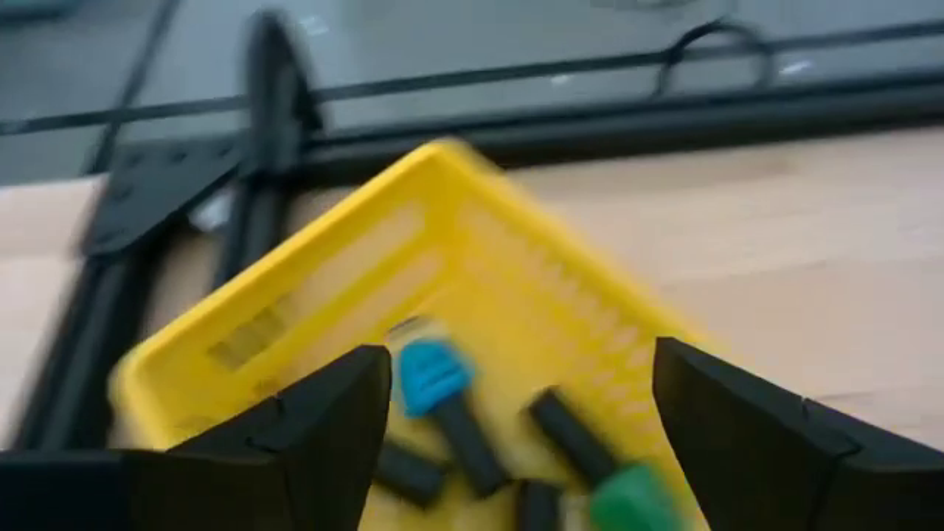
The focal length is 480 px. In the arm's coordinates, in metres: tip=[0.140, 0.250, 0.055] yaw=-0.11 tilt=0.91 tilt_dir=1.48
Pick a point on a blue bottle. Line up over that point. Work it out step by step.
Blue bottle: pixel (440, 387)
Where the gripper would land: (510, 425)
Error right in the image ≈ -0.023 m
Error up in the image ≈ 0.009 m
Image right, in the arm's axes = (cos(yaw), sin(yaw)) = (cos(-0.11), sin(-0.11)) = (0.994, -0.110)
Image up, in the arm's axes = (-sin(yaw), cos(yaw)) = (0.110, 0.994)
Move = error right × image right + error up × image up = -0.023 × (0.994, -0.110) + 0.009 × (0.110, 0.994) = (-0.022, 0.011) m
Goal = tip + move = (0.140, 0.250) + (-0.022, 0.011) = (0.118, 0.261) m
Length of the move = √((-0.022)² + 0.011²) = 0.025 m
Lined up already (within 0.02 m)? 0.025 ≥ 0.02, so no
